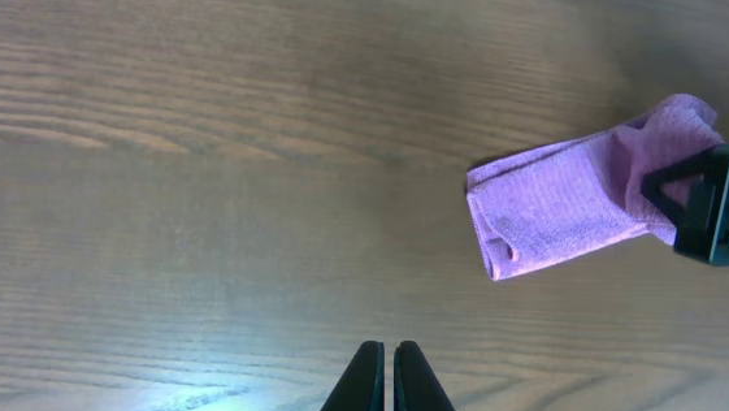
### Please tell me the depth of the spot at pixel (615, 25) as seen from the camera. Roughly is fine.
It's roughly 43 centimetres from the lens.

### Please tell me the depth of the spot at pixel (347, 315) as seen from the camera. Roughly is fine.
It's roughly 34 centimetres from the lens.

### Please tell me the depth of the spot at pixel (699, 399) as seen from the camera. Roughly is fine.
It's roughly 37 centimetres from the lens.

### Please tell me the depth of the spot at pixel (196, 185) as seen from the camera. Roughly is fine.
It's roughly 35 centimetres from the lens.

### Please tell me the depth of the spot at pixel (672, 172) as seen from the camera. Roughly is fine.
It's roughly 28 centimetres from the lens.

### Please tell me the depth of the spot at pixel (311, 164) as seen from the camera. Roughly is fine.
It's roughly 36 centimetres from the lens.

